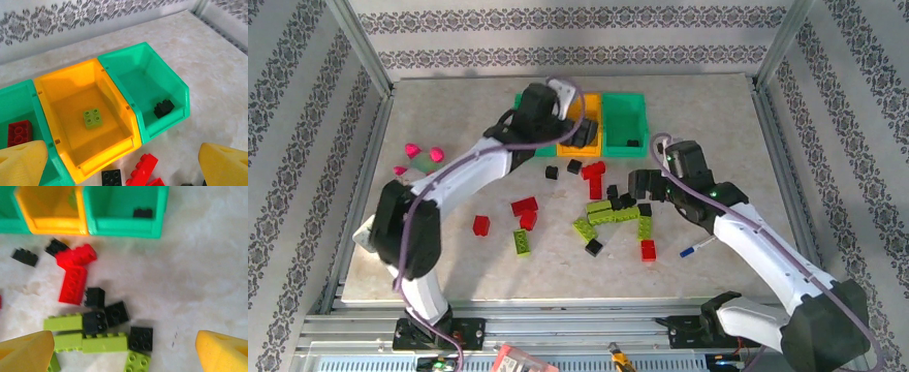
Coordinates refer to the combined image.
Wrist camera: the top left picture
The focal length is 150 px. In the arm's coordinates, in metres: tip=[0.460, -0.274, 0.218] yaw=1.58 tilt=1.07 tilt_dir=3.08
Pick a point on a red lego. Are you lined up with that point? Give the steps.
Red lego: pixel (19, 132)
Where the gripper would land, going straight down: (107, 180)
Error right in the image ~ -0.159 m
Error up in the image ~ 0.070 m
Image right, in the arm's axes = (cos(yaw), sin(yaw)) = (cos(1.58), sin(1.58)) = (-0.009, 1.000)
Image up, in the arm's axes = (-sin(yaw), cos(yaw)) = (-1.000, -0.009)
Move = error right * image right + error up * image up = -0.159 * (-0.009, 1.000) + 0.070 * (-1.000, -0.009) = (-0.069, -0.160) m
New position = tip + move = (0.460, -0.274) + (-0.069, -0.160) = (0.391, -0.434) m
Distance to move = sqrt((-0.069)**2 + (-0.160)**2) = 0.174 m
Lined up (within 0.02 m)? 0.174 >= 0.02, so no
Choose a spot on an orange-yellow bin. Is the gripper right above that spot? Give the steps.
Orange-yellow bin: pixel (108, 153)
Where the gripper would land, going straight down: (107, 180)
Error right in the image ~ -0.002 m
Error up in the image ~ 0.036 m
Image right, in the arm's axes = (cos(yaw), sin(yaw)) = (cos(1.58), sin(1.58)) = (-0.009, 1.000)
Image up, in the arm's axes = (-sin(yaw), cos(yaw)) = (-1.000, -0.009)
Move = error right * image right + error up * image up = -0.002 * (-0.009, 1.000) + 0.036 * (-1.000, -0.009) = (-0.036, -0.002) m
New position = tip + move = (0.460, -0.274) + (-0.036, -0.002) = (0.424, -0.276) m
Distance to move = sqrt((-0.036)**2 + (-0.002)**2) = 0.036 m
Lined up (within 0.02 m)? 0.036 >= 0.02, so no
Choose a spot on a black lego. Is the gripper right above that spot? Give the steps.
Black lego: pixel (163, 108)
Where the gripper would land, going straight down: (107, 180)
Error right in the image ~ 0.104 m
Error up in the image ~ 0.128 m
Image right, in the arm's axes = (cos(yaw), sin(yaw)) = (cos(1.58), sin(1.58)) = (-0.009, 1.000)
Image up, in the arm's axes = (-sin(yaw), cos(yaw)) = (-1.000, -0.009)
Move = error right * image right + error up * image up = 0.104 * (-0.009, 1.000) + 0.128 * (-1.000, -0.009) = (-0.129, 0.103) m
New position = tip + move = (0.460, -0.274) + (-0.129, 0.103) = (0.331, -0.171) m
Distance to move = sqrt((-0.129)**2 + 0.103**2) = 0.165 m
Lined up (within 0.02 m)? 0.165 >= 0.02, so no
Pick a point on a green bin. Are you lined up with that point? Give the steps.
Green bin: pixel (170, 87)
Where the gripper would land, going straight down: (107, 180)
Error right in the image ~ 0.118 m
Error up in the image ~ 0.167 m
Image right, in the arm's axes = (cos(yaw), sin(yaw)) = (cos(1.58), sin(1.58)) = (-0.009, 1.000)
Image up, in the arm's axes = (-sin(yaw), cos(yaw)) = (-1.000, -0.009)
Move = error right * image right + error up * image up = 0.118 * (-0.009, 1.000) + 0.167 * (-1.000, -0.009) = (-0.168, 0.116) m
New position = tip + move = (0.460, -0.274) + (-0.168, 0.116) = (0.292, -0.158) m
Distance to move = sqrt((-0.168)**2 + 0.116**2) = 0.204 m
Lined up (within 0.02 m)? 0.204 >= 0.02, so no
